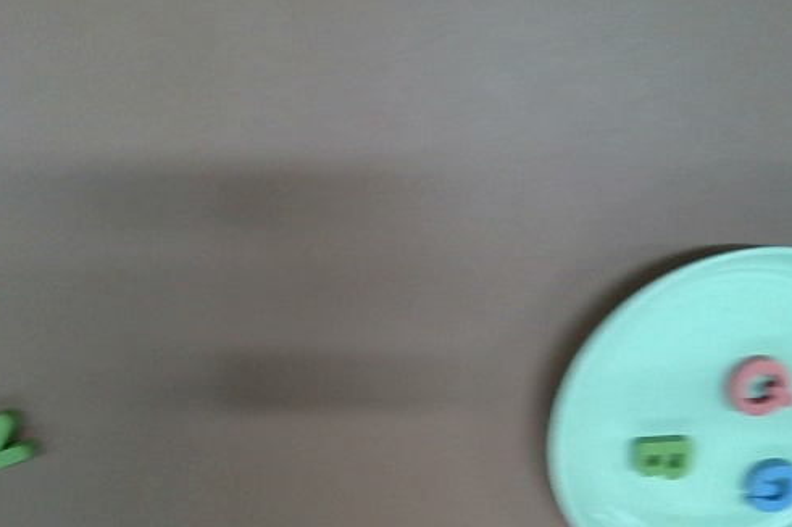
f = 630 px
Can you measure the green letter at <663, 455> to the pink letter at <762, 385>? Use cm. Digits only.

6.3

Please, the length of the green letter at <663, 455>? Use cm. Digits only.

3.4

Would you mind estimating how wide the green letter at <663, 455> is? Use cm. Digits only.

2.4

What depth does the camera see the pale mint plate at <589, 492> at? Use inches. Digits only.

13.7

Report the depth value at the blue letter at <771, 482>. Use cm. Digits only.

34.7

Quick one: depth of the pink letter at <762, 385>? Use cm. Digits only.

33.3

